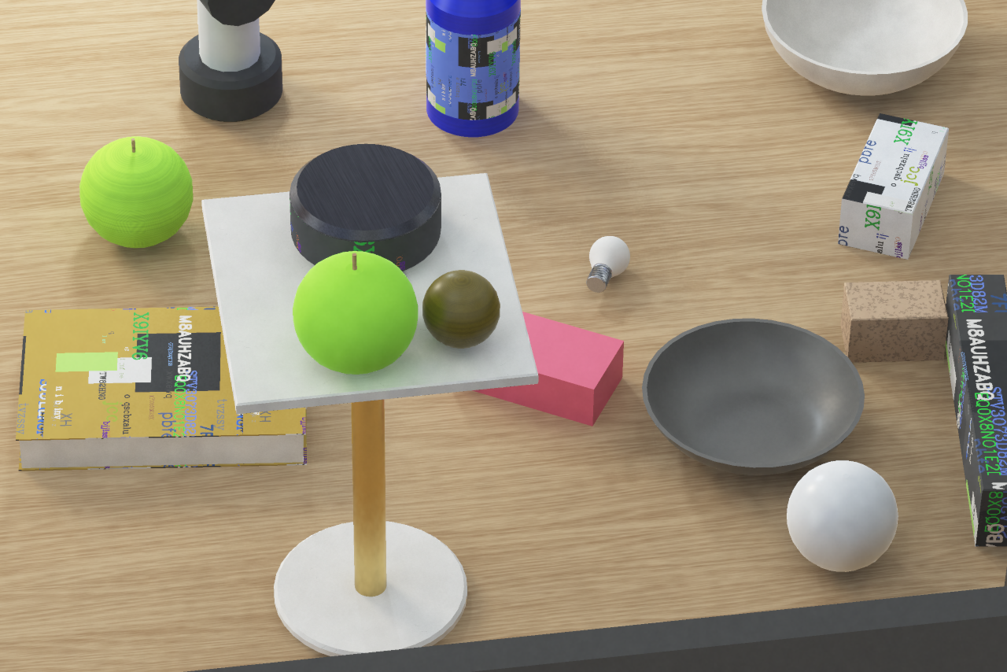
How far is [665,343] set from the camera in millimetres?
2552

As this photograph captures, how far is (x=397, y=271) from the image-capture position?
2142 millimetres

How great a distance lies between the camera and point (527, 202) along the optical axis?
2657 millimetres

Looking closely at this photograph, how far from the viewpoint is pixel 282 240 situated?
2244 mm

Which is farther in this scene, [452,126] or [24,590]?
[452,126]

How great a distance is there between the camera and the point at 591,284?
2.58 meters

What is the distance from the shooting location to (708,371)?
99.01 inches

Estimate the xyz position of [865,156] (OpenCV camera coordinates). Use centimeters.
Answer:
(24.0, -11.9, 263.4)

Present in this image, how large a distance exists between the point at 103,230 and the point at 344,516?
0.29 meters

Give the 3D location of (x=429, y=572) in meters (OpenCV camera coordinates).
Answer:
(-0.045, 0.142, 2.382)

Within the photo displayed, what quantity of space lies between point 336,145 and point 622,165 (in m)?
0.20

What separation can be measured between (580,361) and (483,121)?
27.3cm

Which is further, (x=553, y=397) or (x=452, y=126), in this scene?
(x=452, y=126)

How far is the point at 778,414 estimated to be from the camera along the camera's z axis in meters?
2.50

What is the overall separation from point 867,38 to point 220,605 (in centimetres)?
70.3

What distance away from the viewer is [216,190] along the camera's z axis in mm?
2663

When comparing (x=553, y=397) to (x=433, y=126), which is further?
(x=433, y=126)

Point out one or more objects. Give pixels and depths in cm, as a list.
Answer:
- book (140,395): 247.0 cm
